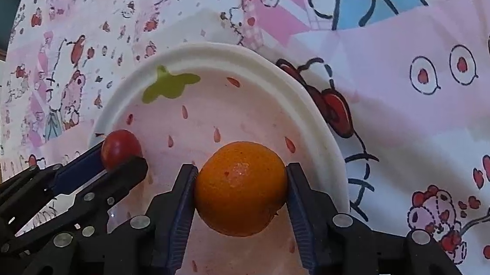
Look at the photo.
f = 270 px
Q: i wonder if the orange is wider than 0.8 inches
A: Yes
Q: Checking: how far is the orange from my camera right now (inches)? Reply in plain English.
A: Roughly 3.8 inches from the viewpoint.
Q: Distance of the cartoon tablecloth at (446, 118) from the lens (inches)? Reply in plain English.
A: Its depth is about 3.5 inches.
